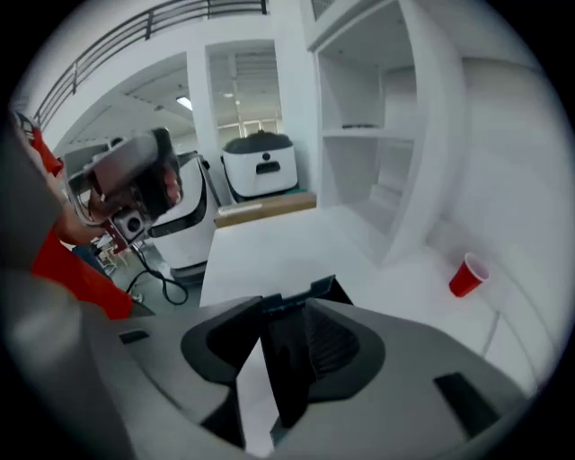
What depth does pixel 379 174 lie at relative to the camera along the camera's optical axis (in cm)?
40.1

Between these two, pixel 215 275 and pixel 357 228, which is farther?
pixel 357 228

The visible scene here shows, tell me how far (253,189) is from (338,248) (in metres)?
0.745

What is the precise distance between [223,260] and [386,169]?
555mm

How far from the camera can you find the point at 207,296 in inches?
8.93

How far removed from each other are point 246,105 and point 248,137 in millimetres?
3932

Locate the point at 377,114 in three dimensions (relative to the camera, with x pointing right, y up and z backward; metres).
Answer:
(0.272, 0.349, -0.293)

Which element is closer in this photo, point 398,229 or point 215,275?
point 398,229

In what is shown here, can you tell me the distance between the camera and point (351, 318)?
0.217ft

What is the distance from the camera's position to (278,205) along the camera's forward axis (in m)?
0.702

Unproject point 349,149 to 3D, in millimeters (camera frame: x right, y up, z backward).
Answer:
(178, 230, -341)

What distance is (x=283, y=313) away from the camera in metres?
0.203

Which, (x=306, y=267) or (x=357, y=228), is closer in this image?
(x=306, y=267)

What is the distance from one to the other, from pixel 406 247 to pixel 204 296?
0.433 meters

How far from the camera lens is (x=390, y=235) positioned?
0.692ft

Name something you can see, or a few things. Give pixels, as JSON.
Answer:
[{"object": "box", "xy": [287, 360]}]

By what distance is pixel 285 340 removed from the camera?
0.559ft

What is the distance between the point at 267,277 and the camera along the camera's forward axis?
0.857ft
